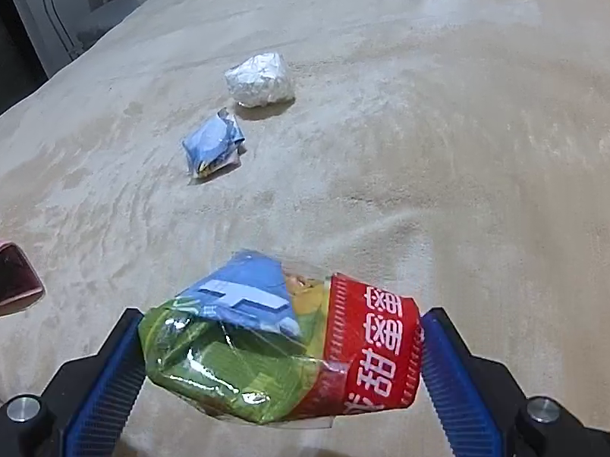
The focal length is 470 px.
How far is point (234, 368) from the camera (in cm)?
10.0
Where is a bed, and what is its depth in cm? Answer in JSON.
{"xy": [552, 94], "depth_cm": 30.9}
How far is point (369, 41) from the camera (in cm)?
42.9
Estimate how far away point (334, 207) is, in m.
0.289
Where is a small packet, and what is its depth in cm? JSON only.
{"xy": [215, 147], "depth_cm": 35.4}
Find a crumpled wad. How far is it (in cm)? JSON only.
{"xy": [260, 79], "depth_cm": 38.9}
